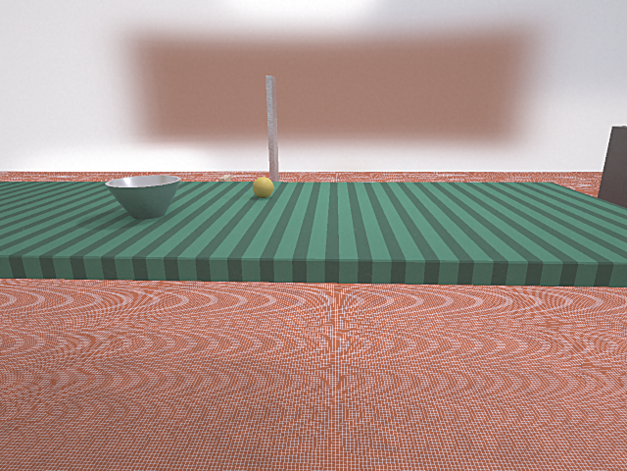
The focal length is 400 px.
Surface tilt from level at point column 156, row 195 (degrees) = 63
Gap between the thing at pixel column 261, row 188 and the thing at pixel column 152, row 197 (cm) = 14
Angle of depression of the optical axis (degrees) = 18
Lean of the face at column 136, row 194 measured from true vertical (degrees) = 25
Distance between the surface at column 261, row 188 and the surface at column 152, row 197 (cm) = 20
